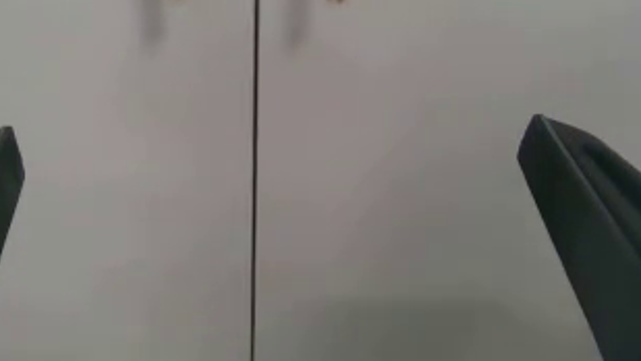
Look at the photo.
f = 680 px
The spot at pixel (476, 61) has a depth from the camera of 412 mm.
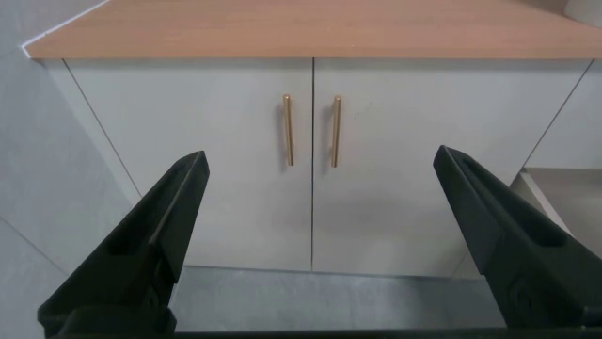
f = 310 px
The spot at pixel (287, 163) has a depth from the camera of 609 mm.
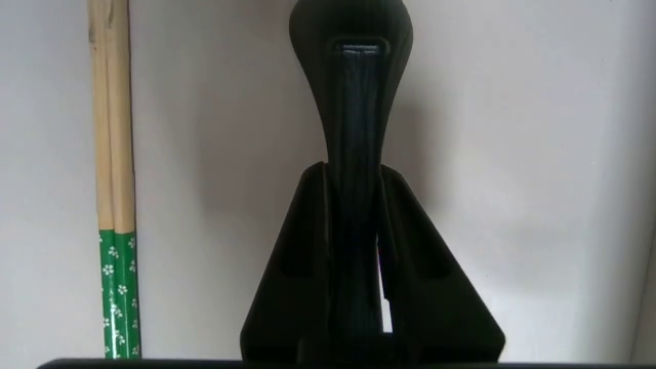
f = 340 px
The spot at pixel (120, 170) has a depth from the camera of 141 mm.
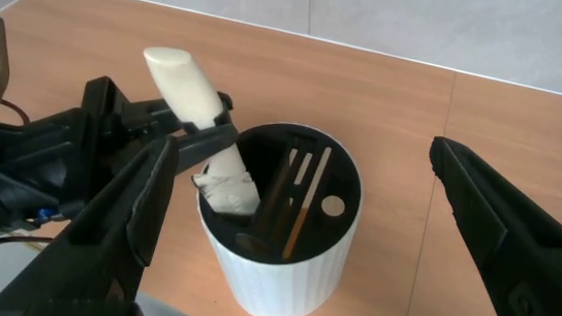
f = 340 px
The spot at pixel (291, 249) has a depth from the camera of 286 mm.
